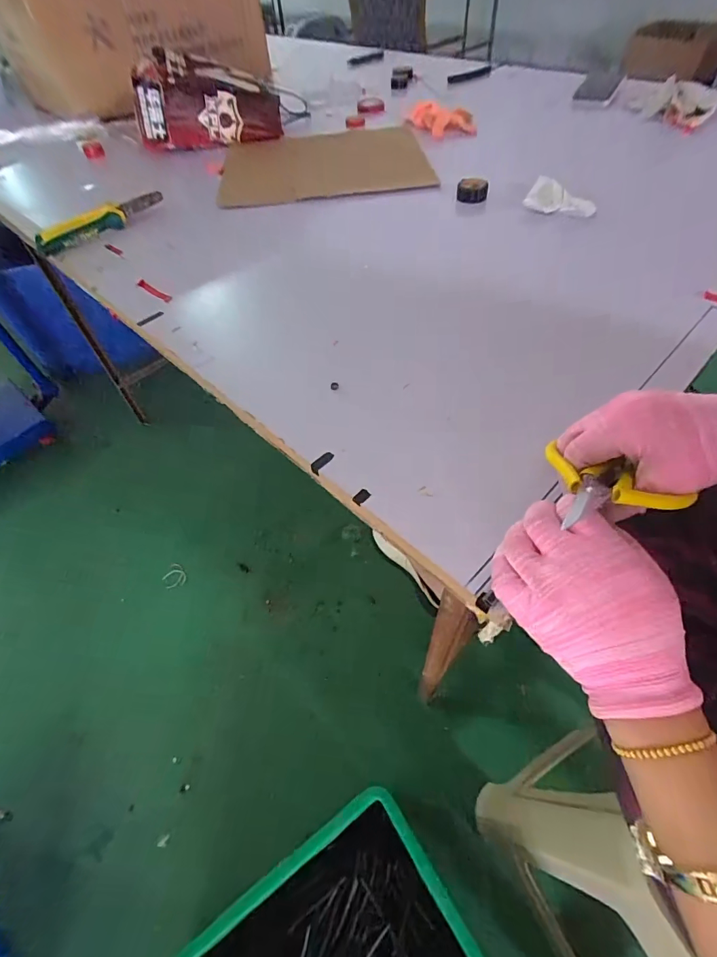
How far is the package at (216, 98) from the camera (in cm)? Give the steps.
Edge pixels: (134, 99), (280, 99)
Real size ≈ 29.3 cm
Size in pixels = 280 − 134 = 146 px
Focal length ≈ 430 px
Depth = focal length × real size / size in pixels = 430 × 29.3 / 146 = 86.3 cm
